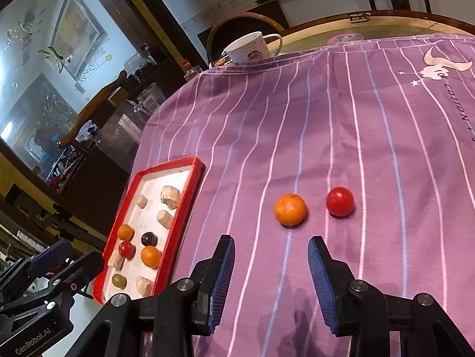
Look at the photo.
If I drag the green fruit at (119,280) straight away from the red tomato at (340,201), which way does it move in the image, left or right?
left
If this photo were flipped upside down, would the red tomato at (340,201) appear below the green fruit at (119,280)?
yes
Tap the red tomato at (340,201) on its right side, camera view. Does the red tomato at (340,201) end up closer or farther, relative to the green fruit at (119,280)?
closer
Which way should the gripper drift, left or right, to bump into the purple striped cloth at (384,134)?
right
